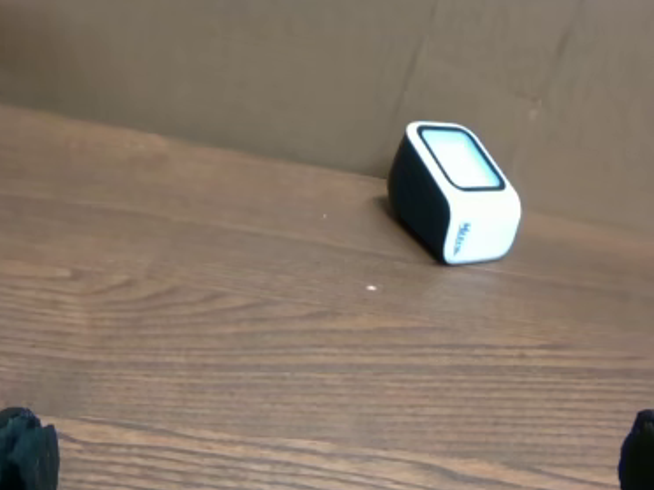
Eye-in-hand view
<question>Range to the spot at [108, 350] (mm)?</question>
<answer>Depth: 325 mm.</answer>
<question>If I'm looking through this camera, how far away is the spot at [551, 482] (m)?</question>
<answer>I'd say 0.327 m.</answer>
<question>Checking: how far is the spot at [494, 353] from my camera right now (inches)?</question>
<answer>The camera is 16.4 in from the spot at [494, 353].</answer>
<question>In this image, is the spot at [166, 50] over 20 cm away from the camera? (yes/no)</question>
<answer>Yes.</answer>
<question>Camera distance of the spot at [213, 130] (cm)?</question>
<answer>61.3 cm, roughly.</answer>
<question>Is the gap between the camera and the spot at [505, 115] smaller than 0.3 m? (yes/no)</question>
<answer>No.</answer>
